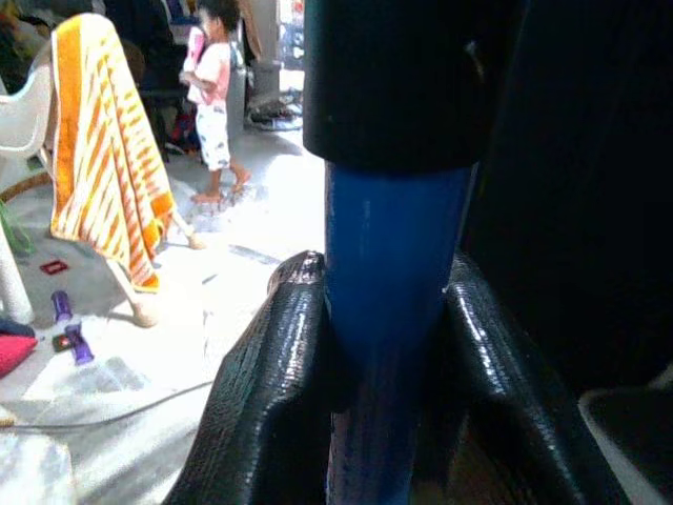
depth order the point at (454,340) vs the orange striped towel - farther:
the orange striped towel
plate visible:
no
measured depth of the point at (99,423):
985 mm
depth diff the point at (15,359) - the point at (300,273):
1015 mm
